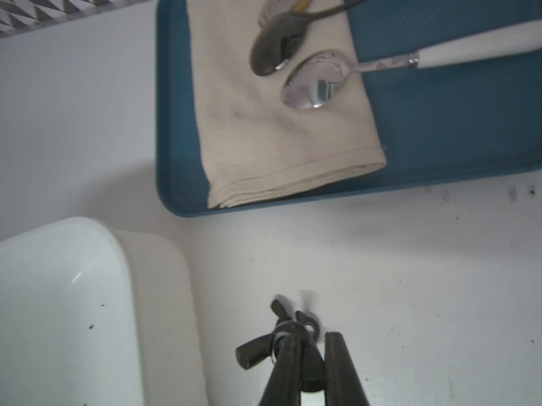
Q: Which way should the end effector shift to line up with the darker spoon at (273, 45), left or right?
[a] left
[b] right
A: a
Q: distance gripper fingertips→the blue tray at (485, 122)?
[a] 32.8 centimetres
[b] 17.3 centimetres
A: b
Q: Relative to the gripper's current aim, how far over and up or down is the white-handled spoon at (312, 84)?
[a] right 1.2 centimetres, then down 8.9 centimetres
[b] right 1.2 centimetres, then up 8.9 centimetres
A: b
Q: How far ahead, along the approach direction, is the white-handled spoon at (312, 84) from the gripper fingers?
[a] 11.9 centimetres
[b] 3.5 centimetres
[c] 1.9 centimetres
[d] 6.5 centimetres
A: a
Q: up or down, tool frame, gripper line to the darker spoon at (273, 45), how far
[a] up 11.4 centimetres
[b] down 11.4 centimetres
A: a
Q: How much farther forward along the tool axis is the darker spoon at (273, 45) than the fingertips?
[a] 55.0 centimetres
[b] 7.4 centimetres
[c] 28.2 centimetres
[d] 14.5 centimetres
A: d
